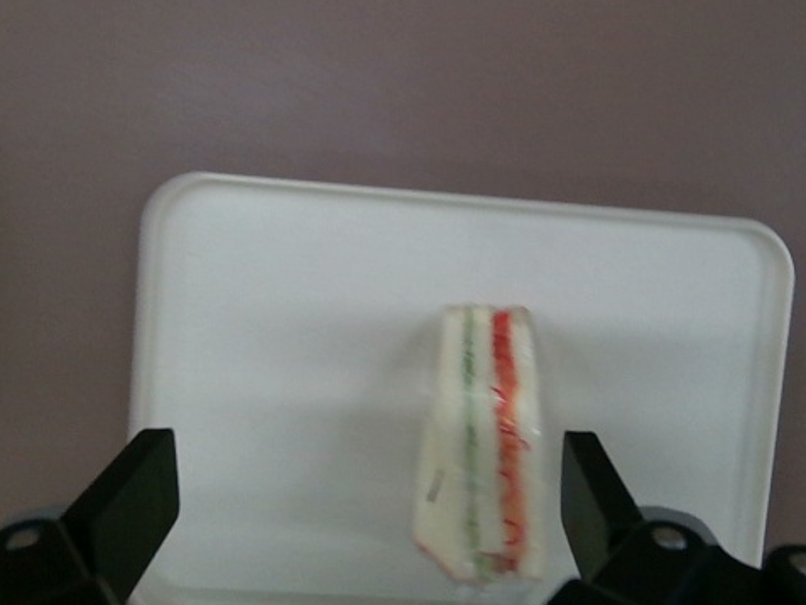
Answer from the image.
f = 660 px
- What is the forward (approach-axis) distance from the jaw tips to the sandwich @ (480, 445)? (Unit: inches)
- About 6 in.
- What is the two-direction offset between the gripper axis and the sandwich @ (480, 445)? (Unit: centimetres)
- It's 4 cm to the right and 9 cm down in the gripper's frame.
